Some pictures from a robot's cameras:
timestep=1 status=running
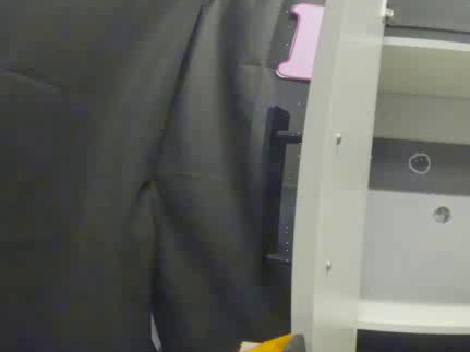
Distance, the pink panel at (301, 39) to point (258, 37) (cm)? Looks like 14.8 centimetres.
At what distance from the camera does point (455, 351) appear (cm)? Roughly 55.2 centimetres.
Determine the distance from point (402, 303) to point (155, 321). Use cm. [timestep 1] I get 78.8 centimetres.
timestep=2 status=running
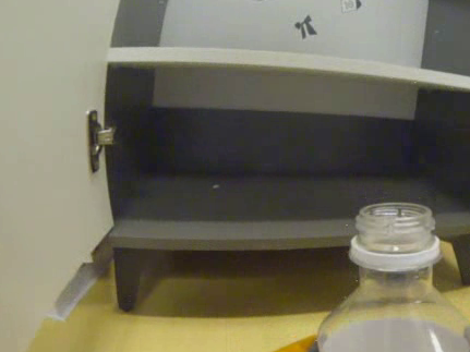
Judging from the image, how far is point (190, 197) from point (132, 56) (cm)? Around 22.9 centimetres.
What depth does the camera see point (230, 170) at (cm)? Roughly 62.1 centimetres from the viewpoint.
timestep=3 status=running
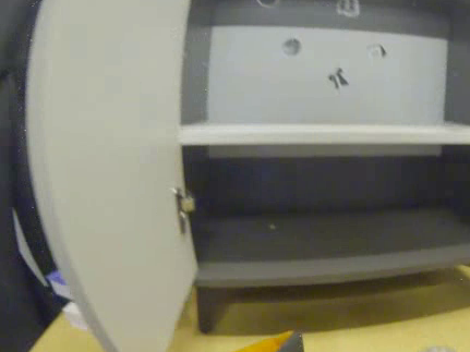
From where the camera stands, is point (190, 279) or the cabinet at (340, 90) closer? It's point (190, 279).
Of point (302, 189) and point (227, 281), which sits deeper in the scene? Point (302, 189) lies farther out.
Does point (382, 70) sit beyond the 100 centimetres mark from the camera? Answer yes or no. no
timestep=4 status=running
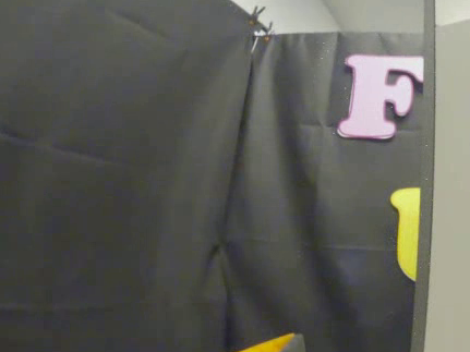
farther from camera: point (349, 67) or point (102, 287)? The farther one is point (349, 67).
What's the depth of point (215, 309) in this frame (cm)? 96.0 centimetres or so.
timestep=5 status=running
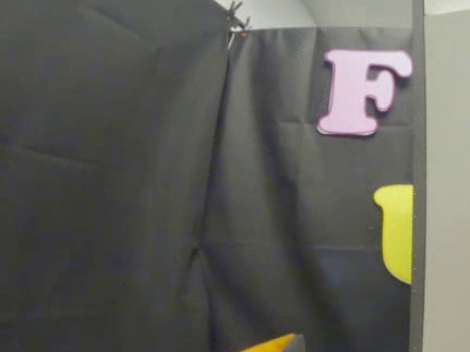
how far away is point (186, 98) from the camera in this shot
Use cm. Depth: 103.9 centimetres.
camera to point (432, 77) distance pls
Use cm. Roughly 37.4 centimetres from the viewpoint.
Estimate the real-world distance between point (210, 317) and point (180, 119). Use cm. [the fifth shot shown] ~63.9 centimetres
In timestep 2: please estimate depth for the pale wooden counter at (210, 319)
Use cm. About 39.4 centimetres.
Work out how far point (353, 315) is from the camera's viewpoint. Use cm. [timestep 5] Its depth is about 82.9 centimetres.
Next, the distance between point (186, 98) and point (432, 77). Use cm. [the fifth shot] Close to 78.4 centimetres.
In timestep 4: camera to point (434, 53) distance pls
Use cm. The camera is 40.8 centimetres from point (434, 53).
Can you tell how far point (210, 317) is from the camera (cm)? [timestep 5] 94.4 centimetres or so.
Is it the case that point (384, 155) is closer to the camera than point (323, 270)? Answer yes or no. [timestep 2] no
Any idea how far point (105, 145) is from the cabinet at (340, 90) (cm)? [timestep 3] Straight line: 56.2 centimetres.
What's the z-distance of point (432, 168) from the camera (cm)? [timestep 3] Roughly 65.1 centimetres from the viewpoint.
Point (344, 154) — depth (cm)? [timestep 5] It's roughly 95.1 centimetres from the lens.
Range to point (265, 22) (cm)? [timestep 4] I'd estimate 135.3 centimetres.
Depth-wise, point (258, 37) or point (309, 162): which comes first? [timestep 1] The closer one is point (309, 162).
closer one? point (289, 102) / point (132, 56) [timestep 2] point (132, 56)
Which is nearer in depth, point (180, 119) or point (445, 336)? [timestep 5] Point (445, 336) is closest.
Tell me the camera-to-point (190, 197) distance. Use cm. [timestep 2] Roughly 48.4 centimetres.
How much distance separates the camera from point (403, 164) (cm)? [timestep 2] 61.8 centimetres.
